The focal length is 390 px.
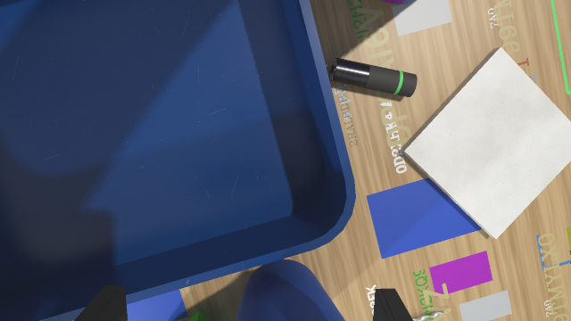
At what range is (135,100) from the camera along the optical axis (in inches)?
9.15

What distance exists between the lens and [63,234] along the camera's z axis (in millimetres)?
239

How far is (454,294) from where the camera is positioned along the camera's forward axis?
0.877 ft

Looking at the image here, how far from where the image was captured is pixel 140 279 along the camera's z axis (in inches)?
8.13

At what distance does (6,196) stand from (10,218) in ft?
0.045

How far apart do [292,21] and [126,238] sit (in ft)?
0.533

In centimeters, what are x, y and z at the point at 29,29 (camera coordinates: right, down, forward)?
(-14.5, -7.4, 22.3)

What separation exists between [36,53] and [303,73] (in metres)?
0.154

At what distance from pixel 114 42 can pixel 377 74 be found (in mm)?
154

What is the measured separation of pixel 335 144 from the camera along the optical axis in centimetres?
18.9

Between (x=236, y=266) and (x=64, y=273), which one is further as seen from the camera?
(x=64, y=273)

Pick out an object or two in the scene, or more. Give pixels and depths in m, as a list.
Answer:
- battery (373,78): 0.231 m
- tile (493,144): 0.249 m
- bin (160,146): 0.237 m

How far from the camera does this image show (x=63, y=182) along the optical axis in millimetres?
235

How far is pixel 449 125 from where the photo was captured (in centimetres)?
24.6

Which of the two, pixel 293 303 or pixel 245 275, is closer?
pixel 293 303

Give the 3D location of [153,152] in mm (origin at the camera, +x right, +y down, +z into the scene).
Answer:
(-80, -5, 237)

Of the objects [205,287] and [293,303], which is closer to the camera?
[293,303]

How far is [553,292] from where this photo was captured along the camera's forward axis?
0.896 feet
